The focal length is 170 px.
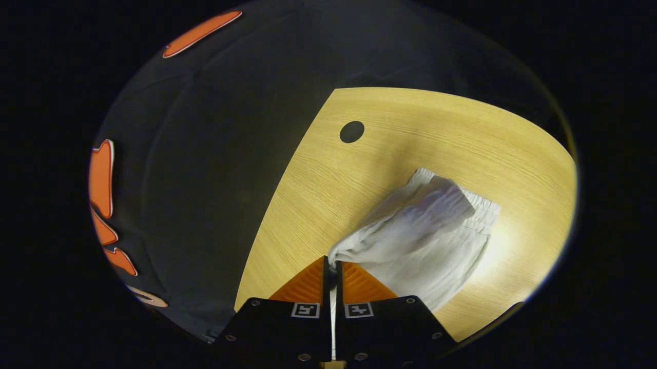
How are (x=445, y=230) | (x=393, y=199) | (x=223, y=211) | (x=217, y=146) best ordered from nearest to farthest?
(x=445, y=230)
(x=393, y=199)
(x=217, y=146)
(x=223, y=211)

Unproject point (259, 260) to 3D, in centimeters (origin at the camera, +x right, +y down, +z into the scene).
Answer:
(-19.6, 22.9, 39.5)

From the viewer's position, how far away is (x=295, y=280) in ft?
0.31

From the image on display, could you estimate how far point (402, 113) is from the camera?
0.26 meters

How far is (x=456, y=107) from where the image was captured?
0.19 meters

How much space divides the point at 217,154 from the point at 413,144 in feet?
1.24

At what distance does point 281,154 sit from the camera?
15.71 inches

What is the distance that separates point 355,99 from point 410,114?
0.526 ft

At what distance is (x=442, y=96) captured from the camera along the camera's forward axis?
0.21m

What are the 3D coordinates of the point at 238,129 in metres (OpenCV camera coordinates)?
(-0.197, -0.146, 0.298)

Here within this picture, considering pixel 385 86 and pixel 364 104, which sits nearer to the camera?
pixel 364 104

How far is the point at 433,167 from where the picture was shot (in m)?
0.20

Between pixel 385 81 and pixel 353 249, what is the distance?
0.54 m

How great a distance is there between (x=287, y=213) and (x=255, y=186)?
0.11m

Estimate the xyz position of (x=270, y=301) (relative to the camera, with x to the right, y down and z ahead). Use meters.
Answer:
(-0.031, 0.068, 0.063)

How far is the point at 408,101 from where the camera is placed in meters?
0.25

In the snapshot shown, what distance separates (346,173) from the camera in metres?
0.30

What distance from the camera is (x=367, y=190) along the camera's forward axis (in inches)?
10.26

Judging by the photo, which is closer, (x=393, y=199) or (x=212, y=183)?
(x=393, y=199)

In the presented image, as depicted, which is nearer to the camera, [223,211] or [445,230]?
[445,230]

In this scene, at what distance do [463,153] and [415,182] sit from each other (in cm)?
9.4

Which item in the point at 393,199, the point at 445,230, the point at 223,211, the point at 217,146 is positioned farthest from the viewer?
the point at 223,211

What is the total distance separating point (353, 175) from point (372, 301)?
0.24 m
